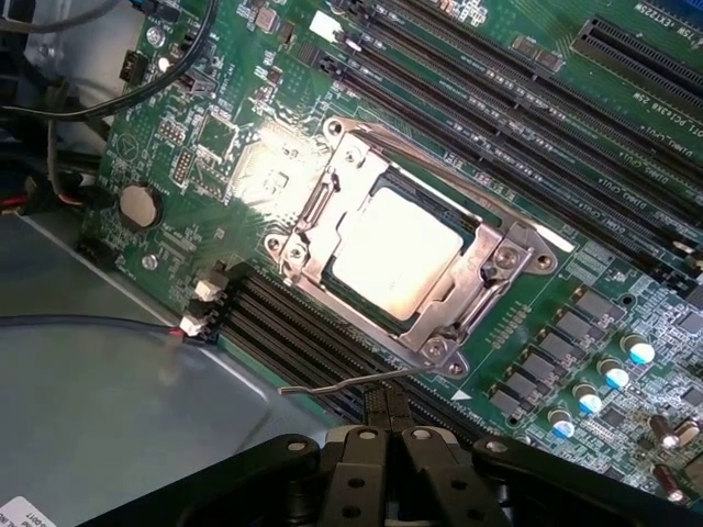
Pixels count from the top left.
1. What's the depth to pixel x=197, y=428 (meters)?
Its depth is about 0.170 meters.
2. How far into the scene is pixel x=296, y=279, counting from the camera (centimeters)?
Pixel x=296, y=279 sits about 18.7 centimeters away.
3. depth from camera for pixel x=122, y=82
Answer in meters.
That's 0.205 meters.
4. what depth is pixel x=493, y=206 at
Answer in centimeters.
The camera is 15.7 centimeters from pixel x=493, y=206.
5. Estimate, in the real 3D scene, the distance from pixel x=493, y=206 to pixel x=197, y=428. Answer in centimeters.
Close to 14.2 centimeters.
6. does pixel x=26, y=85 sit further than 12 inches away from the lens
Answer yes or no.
No
